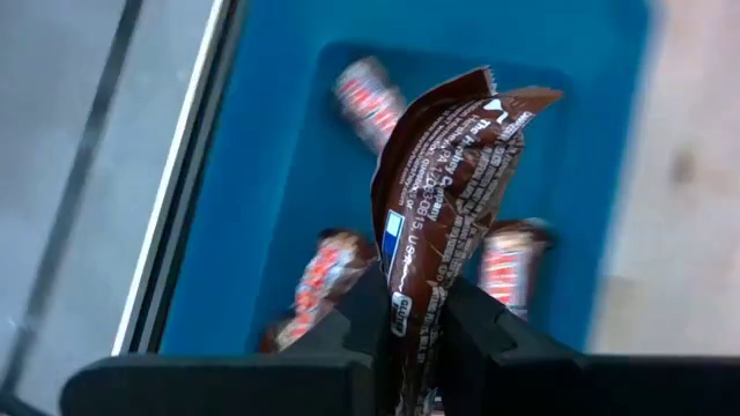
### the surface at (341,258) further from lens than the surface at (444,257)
yes

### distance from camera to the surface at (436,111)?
8.7 centimetres

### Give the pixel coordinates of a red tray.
not in frame

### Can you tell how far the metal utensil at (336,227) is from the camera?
no metal utensil visible

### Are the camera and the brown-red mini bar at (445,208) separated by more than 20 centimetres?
no

